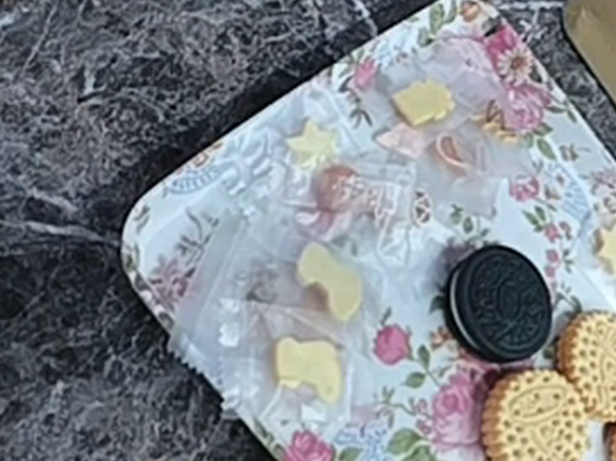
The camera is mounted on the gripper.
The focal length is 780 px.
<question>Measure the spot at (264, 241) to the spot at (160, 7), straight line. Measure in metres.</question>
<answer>0.103 m</answer>
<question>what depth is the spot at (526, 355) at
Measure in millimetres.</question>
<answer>288 mm</answer>
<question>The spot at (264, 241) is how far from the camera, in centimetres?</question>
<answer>26.8 cm</answer>
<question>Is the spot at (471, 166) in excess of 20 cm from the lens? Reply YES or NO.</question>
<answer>YES</answer>
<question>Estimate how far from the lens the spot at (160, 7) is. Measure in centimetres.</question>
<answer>29.3 cm</answer>
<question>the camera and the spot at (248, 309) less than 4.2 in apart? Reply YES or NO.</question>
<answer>NO</answer>
